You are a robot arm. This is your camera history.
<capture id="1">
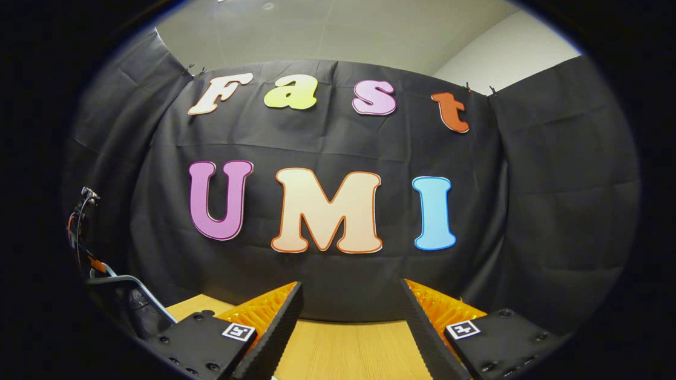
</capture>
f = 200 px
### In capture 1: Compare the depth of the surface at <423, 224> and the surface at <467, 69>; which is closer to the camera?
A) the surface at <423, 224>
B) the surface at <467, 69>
A) the surface at <423, 224>

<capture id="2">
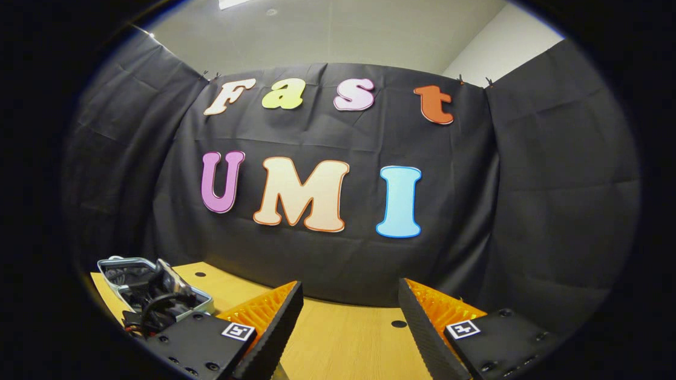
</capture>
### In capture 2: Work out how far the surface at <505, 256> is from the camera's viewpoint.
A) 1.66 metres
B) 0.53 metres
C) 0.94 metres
B) 0.53 metres

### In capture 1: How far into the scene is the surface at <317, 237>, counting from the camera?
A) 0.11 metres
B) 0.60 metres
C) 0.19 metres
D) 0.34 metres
B) 0.60 metres

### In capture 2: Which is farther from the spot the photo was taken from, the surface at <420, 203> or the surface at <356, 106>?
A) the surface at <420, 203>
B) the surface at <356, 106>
B) the surface at <356, 106>

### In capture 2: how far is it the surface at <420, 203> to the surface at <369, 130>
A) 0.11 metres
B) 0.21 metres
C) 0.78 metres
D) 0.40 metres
D) 0.40 metres

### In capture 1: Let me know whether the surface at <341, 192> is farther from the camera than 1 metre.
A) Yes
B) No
B) No

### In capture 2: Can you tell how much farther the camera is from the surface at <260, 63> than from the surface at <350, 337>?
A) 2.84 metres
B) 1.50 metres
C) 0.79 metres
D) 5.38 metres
B) 1.50 metres

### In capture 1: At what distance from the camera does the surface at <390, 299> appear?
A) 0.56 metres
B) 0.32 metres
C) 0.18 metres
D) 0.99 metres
A) 0.56 metres

